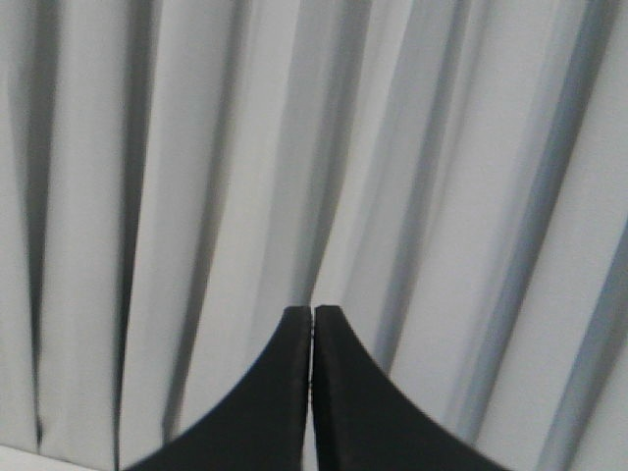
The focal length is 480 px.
Seen from the camera, pixel (552,241) lies at a depth of 51.9 centimeters.
Pixel (400,183) lies at roughly 53.0 centimeters from the camera.
Seen from the camera, pixel (577,97) lies at a depth of 49.7 centimeters.
The camera sees pixel (17,328) at a depth of 62.2 centimeters.
